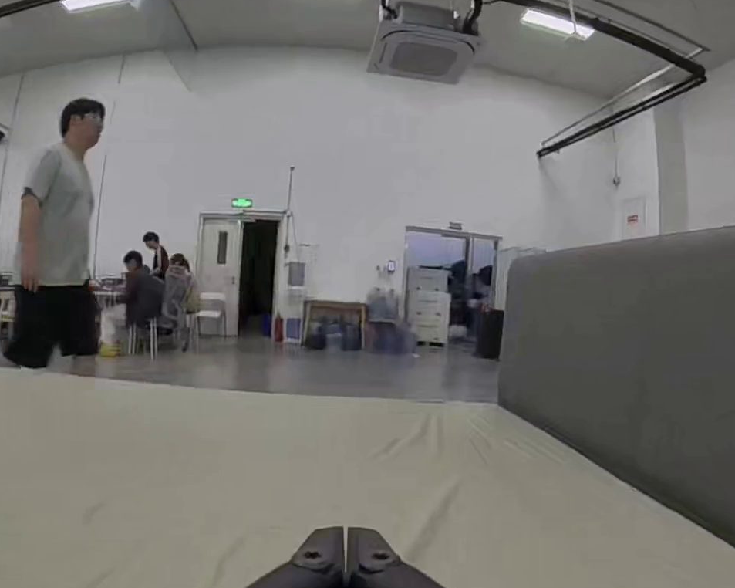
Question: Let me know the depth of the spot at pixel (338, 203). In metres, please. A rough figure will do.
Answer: 7.32 m

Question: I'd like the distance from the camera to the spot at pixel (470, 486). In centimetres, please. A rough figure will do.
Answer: 75 cm

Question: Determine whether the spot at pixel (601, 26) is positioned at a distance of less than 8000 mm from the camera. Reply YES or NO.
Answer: YES

